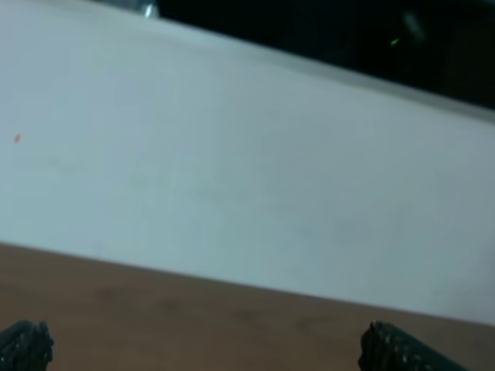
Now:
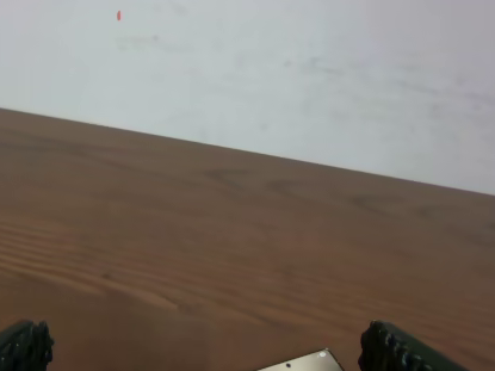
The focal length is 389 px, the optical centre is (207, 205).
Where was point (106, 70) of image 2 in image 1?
[3, 186]
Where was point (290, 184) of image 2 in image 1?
[181, 300]
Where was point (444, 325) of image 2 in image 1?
out of view
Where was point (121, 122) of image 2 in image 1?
[14, 235]
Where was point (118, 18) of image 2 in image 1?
[17, 139]
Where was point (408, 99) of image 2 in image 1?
[283, 223]
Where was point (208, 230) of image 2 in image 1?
[94, 357]
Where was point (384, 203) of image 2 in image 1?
[267, 317]
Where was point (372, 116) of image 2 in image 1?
[255, 236]
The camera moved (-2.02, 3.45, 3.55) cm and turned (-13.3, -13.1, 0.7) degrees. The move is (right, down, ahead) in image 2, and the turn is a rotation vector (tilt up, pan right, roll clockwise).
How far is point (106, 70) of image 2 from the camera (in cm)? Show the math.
Same point in image 1: (3, 186)
Lens distortion: small
Without the rotation = (3, 186) rotated by (13.3, 13.1, -0.7) degrees = (100, 100)
Parallax in y = 100 − 70 = 30 px
Pixels from centre = 100 − 205 = -105 px
Depth = (focal length × move down − pixels from centre × move ahead) ÷ parallax = (389 × 3.45 − (-105) × 3.55) ÷ 30 = (1342.05 − (-372.75)) ÷ 30 = 1714.8 ÷ 30 = 57.2 cm
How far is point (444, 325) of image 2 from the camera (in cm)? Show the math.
Same point in image 1: out of view, so can't triangulate
Depth ≈ 34.6 cm
